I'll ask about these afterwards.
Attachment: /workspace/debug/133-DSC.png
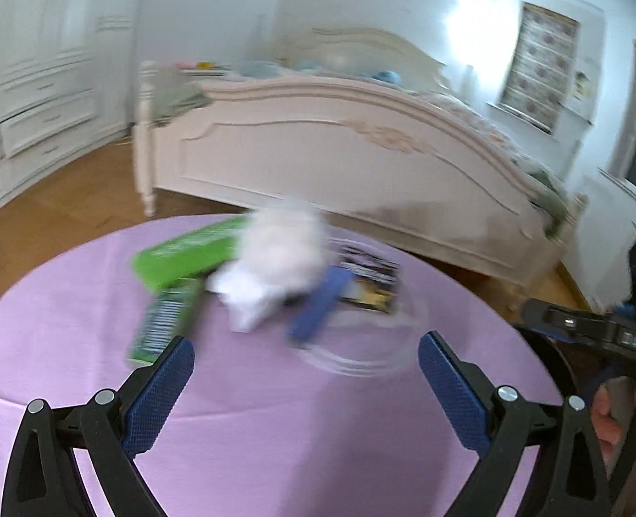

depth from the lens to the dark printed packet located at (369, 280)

Roughly 26.3 centimetres from the viewpoint.

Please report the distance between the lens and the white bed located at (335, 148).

It's roughly 91.6 centimetres from the lens.

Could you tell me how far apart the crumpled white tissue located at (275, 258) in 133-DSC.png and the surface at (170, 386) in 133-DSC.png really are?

My estimate is 11.9 centimetres.

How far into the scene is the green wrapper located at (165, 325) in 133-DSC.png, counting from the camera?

Roughly 15.8 centimetres from the viewpoint.

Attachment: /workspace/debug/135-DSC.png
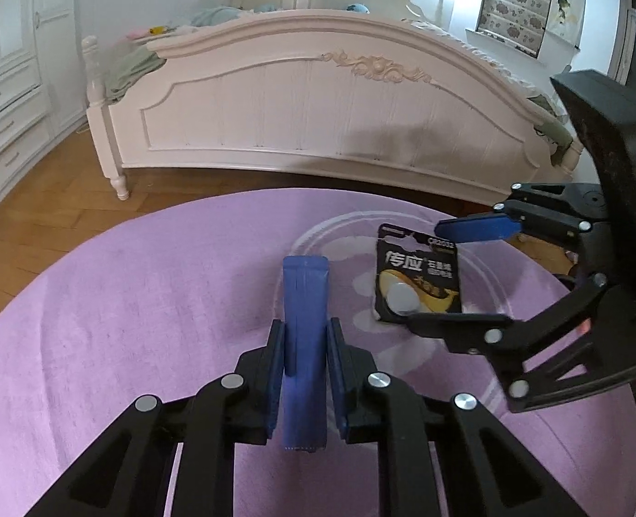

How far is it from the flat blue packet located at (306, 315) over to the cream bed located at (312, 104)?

81.3 centimetres

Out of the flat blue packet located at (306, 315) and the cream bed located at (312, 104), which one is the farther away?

That would be the cream bed.

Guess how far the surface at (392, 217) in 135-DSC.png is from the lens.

Roughly 19.0 centimetres from the viewpoint.

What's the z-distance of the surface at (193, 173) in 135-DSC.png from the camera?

It's roughly 112.5 centimetres from the lens.

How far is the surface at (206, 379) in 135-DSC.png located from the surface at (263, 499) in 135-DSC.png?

Looks like 6.0 centimetres.

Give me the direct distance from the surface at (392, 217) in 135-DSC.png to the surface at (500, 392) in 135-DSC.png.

I get 13.5 centimetres.

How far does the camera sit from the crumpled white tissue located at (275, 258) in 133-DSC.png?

I'd say 19.0 centimetres.

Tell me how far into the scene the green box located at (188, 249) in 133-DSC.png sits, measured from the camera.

The depth is 20.8 centimetres.

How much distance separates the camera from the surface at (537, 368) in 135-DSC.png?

7.9 centimetres from the camera.

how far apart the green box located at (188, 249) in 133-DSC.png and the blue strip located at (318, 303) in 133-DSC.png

That's roughly 11.3 centimetres.

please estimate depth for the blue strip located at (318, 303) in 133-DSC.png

That's 22.0 centimetres.

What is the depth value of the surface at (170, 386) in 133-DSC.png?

About 8.1 centimetres from the camera.

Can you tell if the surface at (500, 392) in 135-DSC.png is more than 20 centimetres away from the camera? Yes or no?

No.

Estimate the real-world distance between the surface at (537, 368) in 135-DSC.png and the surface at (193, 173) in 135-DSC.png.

About 129.0 centimetres, straight-line.

